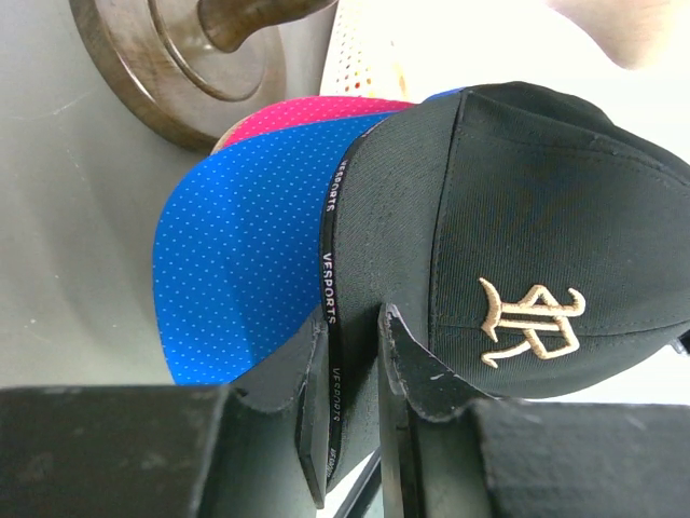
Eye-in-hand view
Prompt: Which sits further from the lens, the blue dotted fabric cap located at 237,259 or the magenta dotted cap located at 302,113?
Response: The magenta dotted cap.

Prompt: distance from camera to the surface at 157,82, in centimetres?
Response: ~23.2 centimetres.

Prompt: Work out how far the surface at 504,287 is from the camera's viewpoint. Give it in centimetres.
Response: ~16.8 centimetres.

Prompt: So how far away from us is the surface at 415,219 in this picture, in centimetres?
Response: ~15.6 centimetres.

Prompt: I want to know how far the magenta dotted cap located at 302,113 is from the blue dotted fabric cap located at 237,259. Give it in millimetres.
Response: ~83 millimetres.

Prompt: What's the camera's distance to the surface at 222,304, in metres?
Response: ~0.163 metres.

